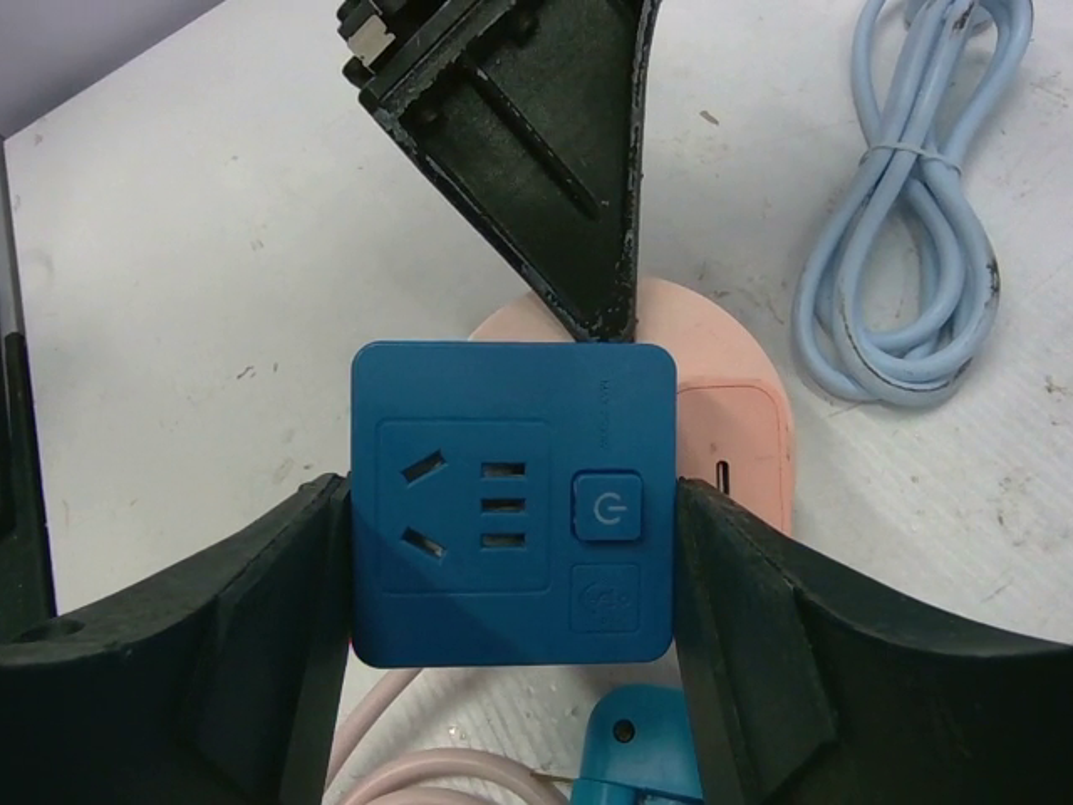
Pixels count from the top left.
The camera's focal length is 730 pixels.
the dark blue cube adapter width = 2 inches
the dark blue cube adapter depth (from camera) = 5 inches
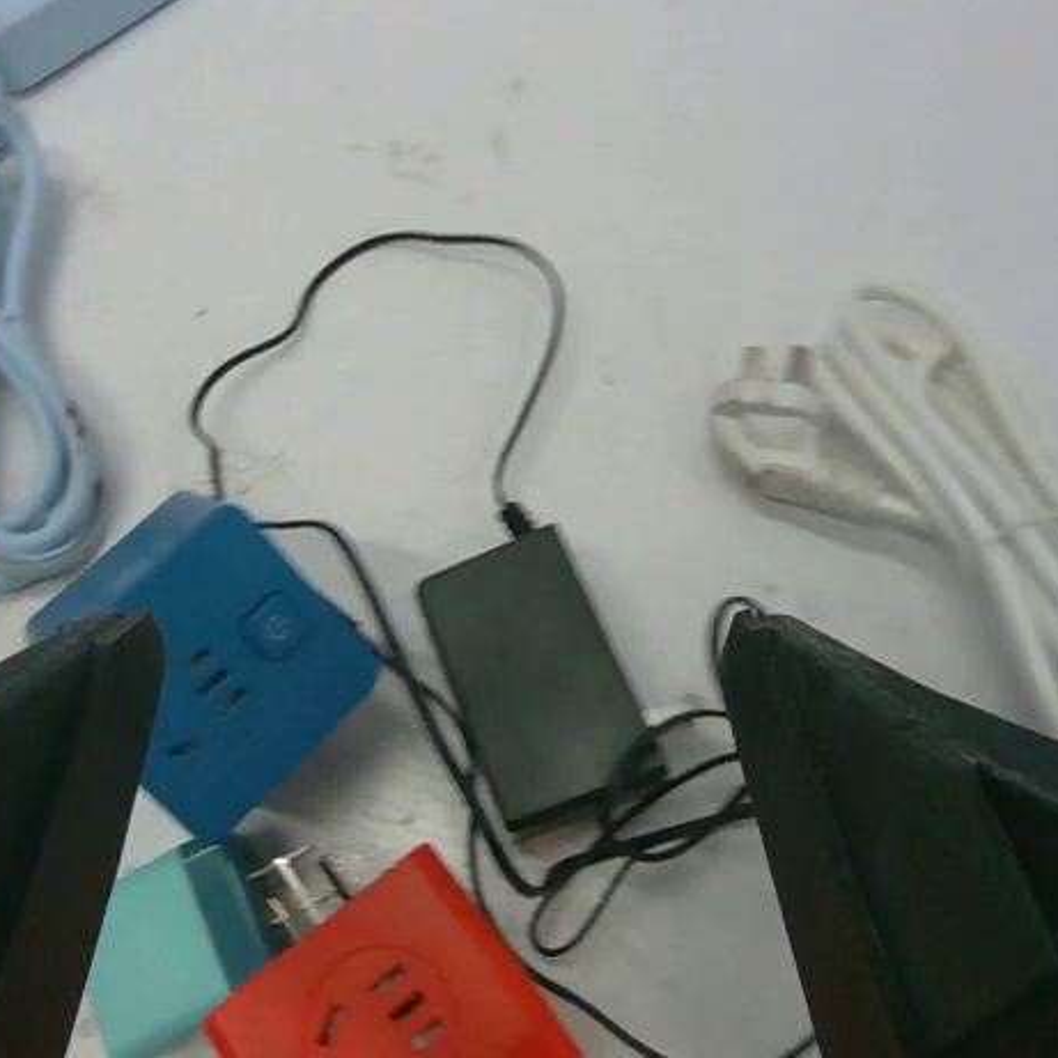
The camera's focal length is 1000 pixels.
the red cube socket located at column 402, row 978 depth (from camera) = 8 inches
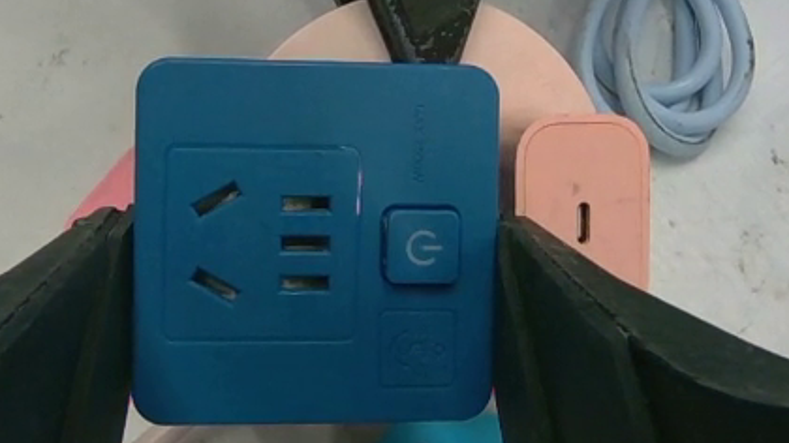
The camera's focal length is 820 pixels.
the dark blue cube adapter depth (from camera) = 5 inches
